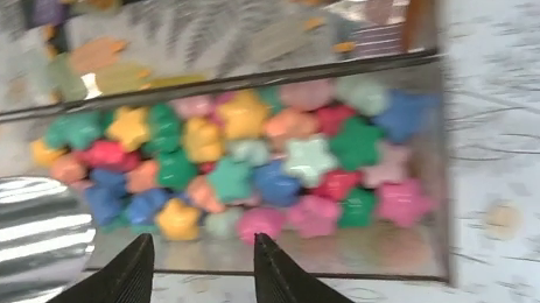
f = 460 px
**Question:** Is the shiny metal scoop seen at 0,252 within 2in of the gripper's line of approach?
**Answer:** no

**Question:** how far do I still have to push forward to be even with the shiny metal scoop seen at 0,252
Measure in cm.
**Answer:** 2.2cm

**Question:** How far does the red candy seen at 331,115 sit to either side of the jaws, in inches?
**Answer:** right by 2.2in

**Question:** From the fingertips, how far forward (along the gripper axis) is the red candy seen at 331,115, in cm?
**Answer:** 7.4cm

